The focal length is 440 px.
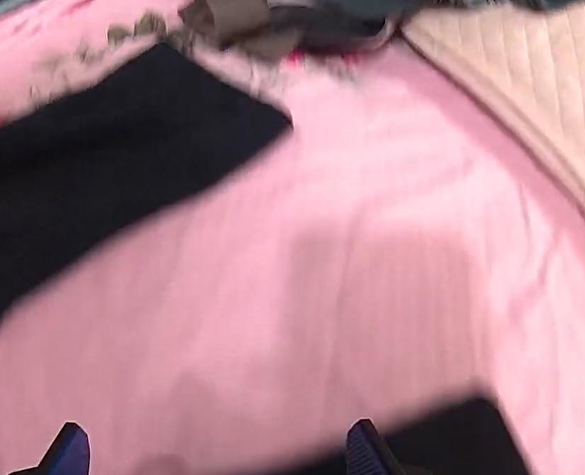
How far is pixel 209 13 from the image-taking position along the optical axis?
327 millimetres

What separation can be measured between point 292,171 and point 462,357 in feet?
0.46

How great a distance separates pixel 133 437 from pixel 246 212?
13.2cm

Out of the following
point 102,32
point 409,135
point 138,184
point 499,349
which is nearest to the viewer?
point 499,349

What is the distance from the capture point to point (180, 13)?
336 mm

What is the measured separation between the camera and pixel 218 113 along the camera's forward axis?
0.27 m

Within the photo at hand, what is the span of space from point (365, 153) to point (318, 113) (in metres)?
0.05

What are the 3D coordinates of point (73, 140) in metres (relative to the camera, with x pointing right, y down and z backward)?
(-0.132, -0.065, -0.245)

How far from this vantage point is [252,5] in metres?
0.31

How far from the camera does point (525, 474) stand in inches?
6.33

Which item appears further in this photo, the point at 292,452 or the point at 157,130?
the point at 157,130

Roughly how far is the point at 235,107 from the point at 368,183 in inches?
3.87

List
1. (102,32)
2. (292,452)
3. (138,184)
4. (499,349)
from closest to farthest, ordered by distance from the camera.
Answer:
(292,452) < (499,349) < (138,184) < (102,32)

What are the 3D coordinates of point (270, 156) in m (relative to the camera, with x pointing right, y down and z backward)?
(-0.013, -0.050, -0.270)

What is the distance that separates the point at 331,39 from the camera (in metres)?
0.34

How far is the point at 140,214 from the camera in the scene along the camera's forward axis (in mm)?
235

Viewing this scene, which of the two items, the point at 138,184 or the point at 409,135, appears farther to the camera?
the point at 409,135

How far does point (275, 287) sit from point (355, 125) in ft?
0.45

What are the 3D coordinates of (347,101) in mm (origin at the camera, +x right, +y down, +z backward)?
(42, -100, -310)

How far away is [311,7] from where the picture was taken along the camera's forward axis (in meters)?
0.32

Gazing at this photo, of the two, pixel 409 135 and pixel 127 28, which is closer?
pixel 409 135

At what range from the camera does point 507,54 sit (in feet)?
0.98

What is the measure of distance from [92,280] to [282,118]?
0.16 meters
